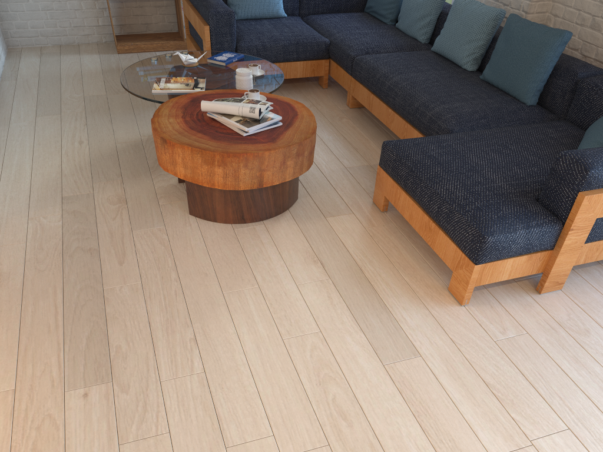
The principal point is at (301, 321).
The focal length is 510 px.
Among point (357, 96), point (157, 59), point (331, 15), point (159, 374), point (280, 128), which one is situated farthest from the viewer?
point (331, 15)

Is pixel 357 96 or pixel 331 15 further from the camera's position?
pixel 331 15

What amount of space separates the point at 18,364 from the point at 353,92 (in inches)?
126

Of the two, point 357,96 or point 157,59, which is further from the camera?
point 357,96

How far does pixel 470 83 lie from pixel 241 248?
2.00 meters

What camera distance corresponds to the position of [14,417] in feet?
6.13

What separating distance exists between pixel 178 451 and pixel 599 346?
1.82m

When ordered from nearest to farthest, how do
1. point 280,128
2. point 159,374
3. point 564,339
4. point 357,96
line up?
point 159,374
point 564,339
point 280,128
point 357,96

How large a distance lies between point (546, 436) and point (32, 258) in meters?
2.46

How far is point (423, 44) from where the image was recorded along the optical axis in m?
4.14

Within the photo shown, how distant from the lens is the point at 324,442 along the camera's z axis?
184cm

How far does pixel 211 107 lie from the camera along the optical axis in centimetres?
270

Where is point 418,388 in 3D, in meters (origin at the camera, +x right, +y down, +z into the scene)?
(0.47, 0.27, 2.03)

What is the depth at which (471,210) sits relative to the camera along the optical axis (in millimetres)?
2282

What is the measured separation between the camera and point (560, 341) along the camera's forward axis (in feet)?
7.41

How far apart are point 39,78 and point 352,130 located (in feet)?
9.15

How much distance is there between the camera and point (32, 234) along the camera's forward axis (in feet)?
8.92

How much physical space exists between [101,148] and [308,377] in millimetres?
2439

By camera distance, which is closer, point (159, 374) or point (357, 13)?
point (159, 374)

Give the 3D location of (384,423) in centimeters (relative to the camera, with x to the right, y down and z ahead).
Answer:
(31, 38, 191)

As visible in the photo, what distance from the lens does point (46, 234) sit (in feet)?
8.94

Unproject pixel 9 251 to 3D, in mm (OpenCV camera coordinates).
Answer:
(-1480, -355, 2604)

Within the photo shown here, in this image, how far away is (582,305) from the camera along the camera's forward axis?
2.44m
